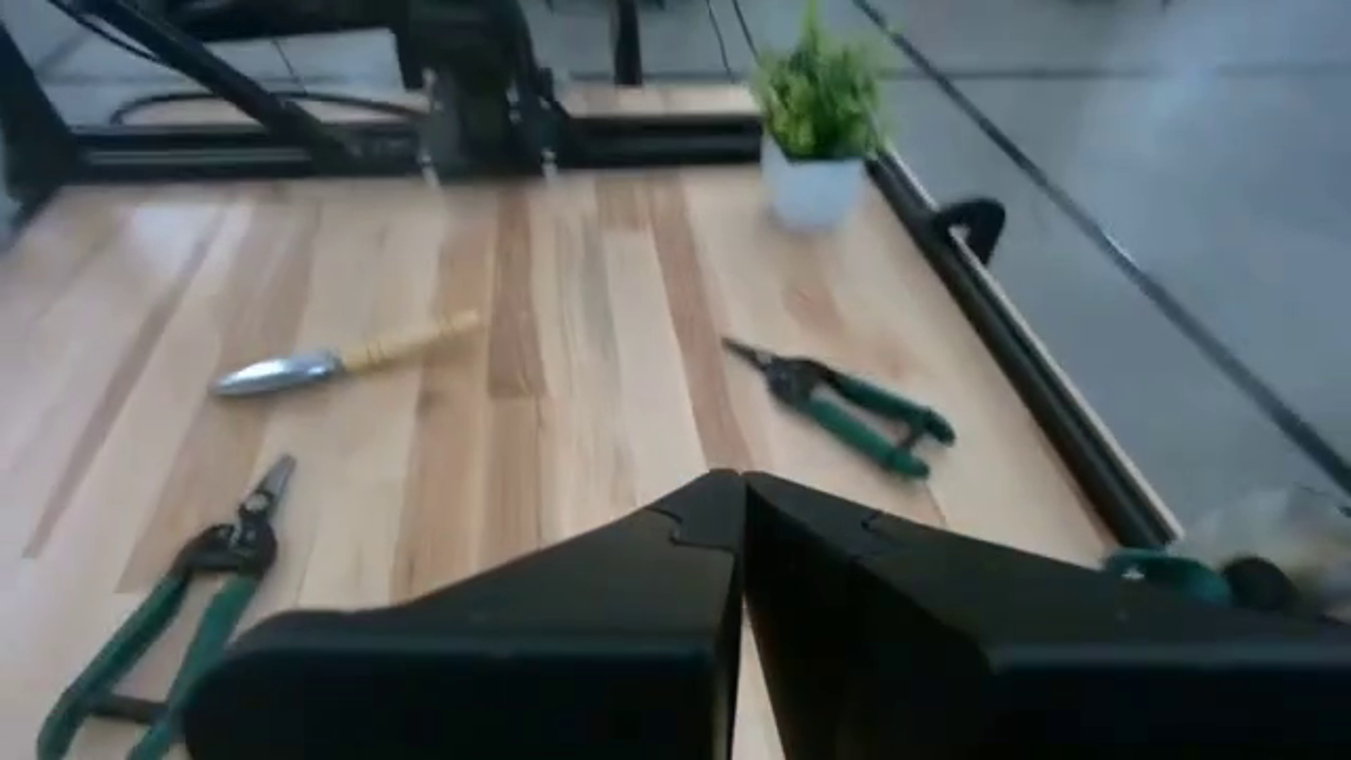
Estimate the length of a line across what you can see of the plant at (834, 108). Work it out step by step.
Actual size ≈ 10.9 cm
Edges: (773, 52), (877, 148)
Size in the image = √((877 - 773)² + (148 - 52)²) = 142 px
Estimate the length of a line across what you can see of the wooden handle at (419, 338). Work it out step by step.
Actual size ≈ 9.0 cm
Edges: (342, 364), (477, 320)
Size in the image = √((477 - 342)² + (364 - 320)²) = 142 px
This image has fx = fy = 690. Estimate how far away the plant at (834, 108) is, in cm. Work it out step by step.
Depth = focal length · actual size / size in the image = 690 · 10.9 / 142 = 53.0 cm
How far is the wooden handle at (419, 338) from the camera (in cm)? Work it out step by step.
Depth = focal length · actual size / size in the image = 690 · 9.0 / 142 = 43.7 cm
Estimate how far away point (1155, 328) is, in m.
1.844
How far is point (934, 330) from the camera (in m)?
0.512
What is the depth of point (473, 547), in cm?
36.7
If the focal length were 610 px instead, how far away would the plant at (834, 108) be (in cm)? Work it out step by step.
Depth = focal length · actual size / size in the image = 610 · 10.9 / 142 = 46.8 cm
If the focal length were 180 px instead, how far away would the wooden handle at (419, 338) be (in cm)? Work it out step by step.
Depth = focal length · actual size / size in the image = 180 · 9.0 / 142 = 11.4 cm
